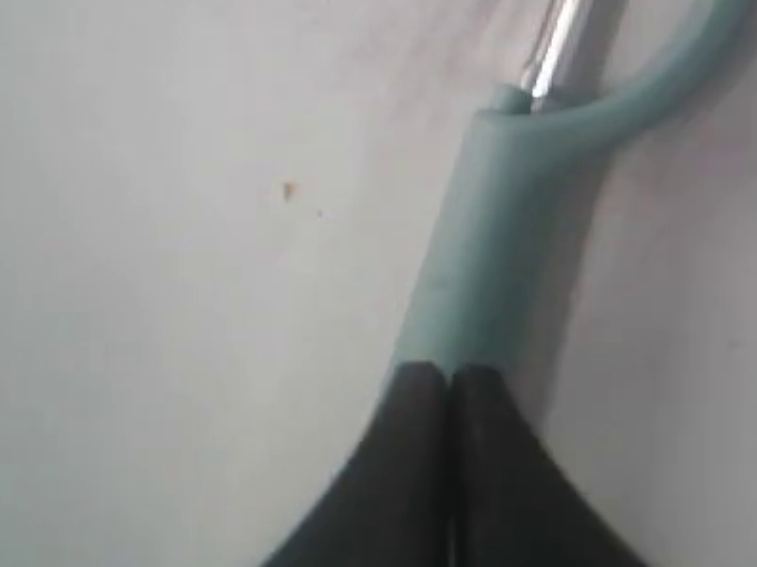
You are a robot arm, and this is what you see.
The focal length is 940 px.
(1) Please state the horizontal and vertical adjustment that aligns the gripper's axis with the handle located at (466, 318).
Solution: Right by 0.2 inches and up by 0.1 inches.
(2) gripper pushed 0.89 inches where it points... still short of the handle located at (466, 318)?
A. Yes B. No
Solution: A. Yes
